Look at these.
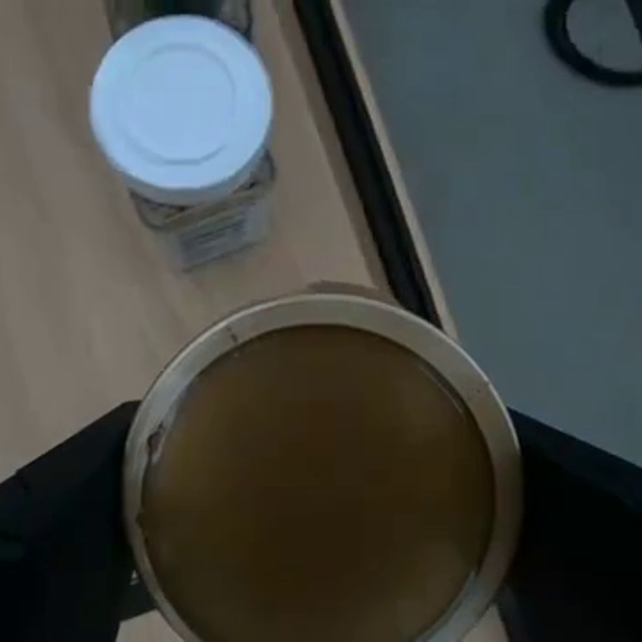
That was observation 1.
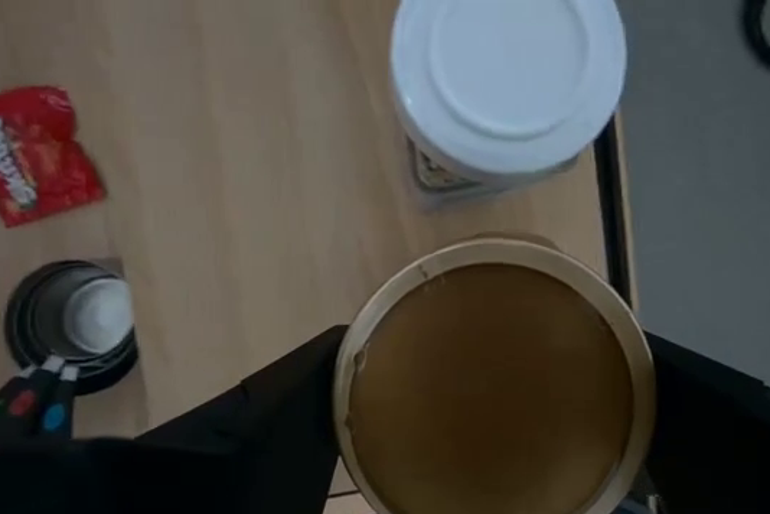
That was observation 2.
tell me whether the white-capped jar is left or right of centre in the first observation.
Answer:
left
